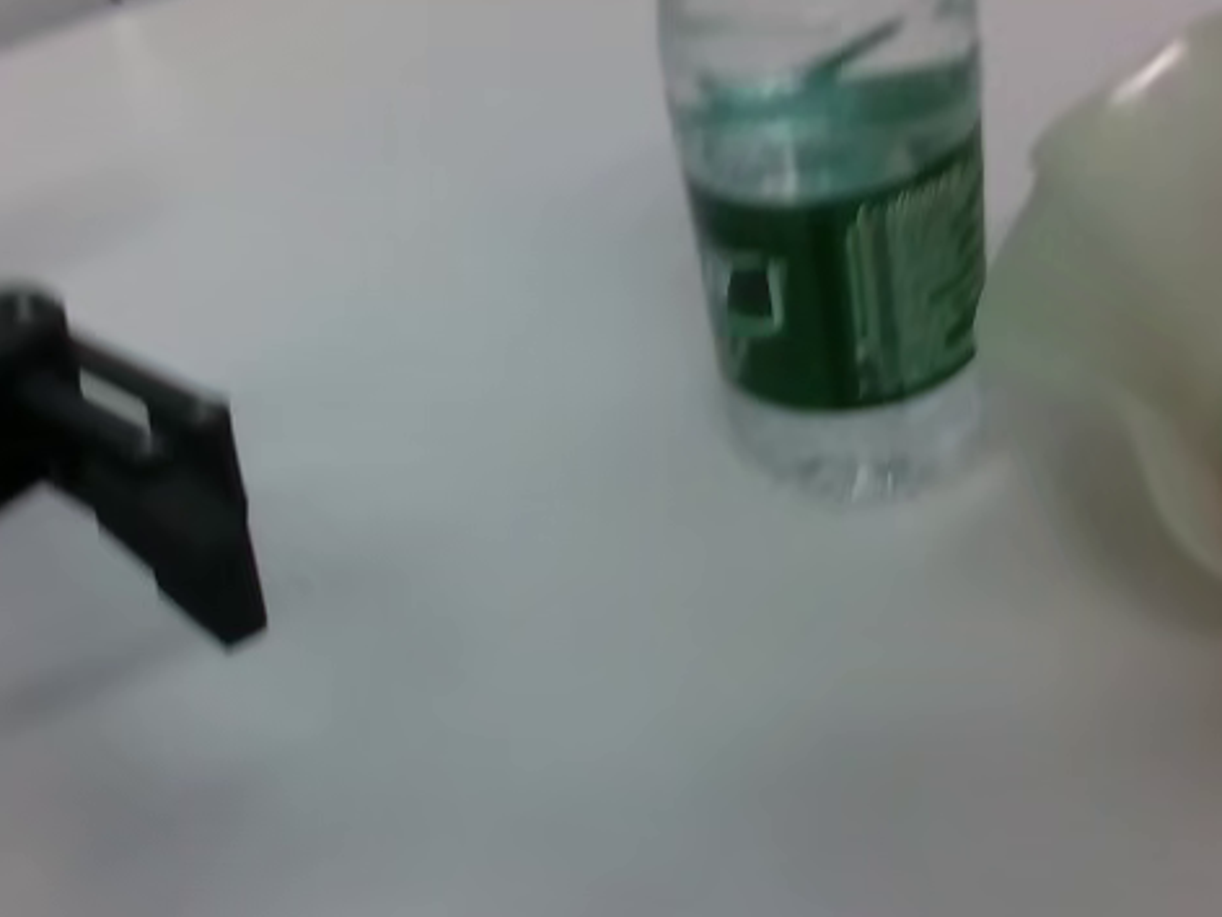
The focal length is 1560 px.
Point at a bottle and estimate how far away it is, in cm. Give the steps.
Location: (850, 234)
Edges: (693, 215), (983, 209)
Apparent size = √((983 - 693)² + (215 - 209)²) = 290 px
Actual size ≈ 5.6 cm
Distance = focal length × actual size / apparent size = 1560 × 5.6 / 290 = 30.1 cm
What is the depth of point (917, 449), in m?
0.336
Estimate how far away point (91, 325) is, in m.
0.487
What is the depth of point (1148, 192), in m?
0.348
